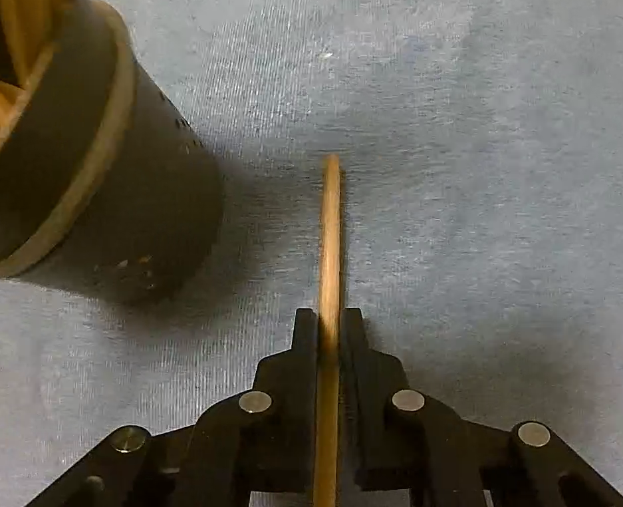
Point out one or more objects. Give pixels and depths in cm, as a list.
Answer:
- blue cloth (528, 153): 14.1 cm
- holder (76, 187): 7.1 cm

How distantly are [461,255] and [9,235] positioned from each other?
0.444 feet

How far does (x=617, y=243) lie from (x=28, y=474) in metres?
0.285

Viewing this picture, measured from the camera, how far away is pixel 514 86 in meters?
0.147

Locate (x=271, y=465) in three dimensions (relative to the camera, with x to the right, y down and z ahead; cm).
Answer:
(-0.8, 4.2, 7.2)

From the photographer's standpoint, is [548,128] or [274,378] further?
[548,128]

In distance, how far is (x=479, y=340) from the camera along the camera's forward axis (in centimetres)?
13.2

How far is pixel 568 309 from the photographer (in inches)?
5.07

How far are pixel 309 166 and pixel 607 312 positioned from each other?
0.429 ft

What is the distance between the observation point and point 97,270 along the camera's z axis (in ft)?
0.330

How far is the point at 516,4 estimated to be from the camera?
0.154 m

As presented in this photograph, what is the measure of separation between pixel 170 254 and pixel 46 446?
12.3cm

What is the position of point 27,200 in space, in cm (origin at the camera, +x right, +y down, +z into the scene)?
(-5.4, -0.9, 6.3)

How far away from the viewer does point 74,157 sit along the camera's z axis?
0.067 metres

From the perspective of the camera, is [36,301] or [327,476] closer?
[327,476]

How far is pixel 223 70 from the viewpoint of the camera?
0.167 meters

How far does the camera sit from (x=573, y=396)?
0.402ft
